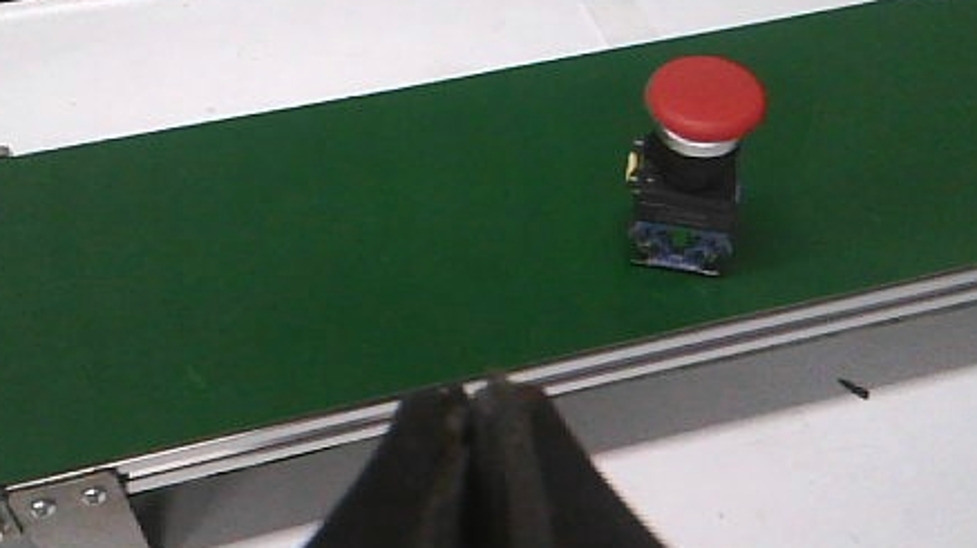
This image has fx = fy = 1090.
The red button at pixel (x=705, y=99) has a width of 4 cm.
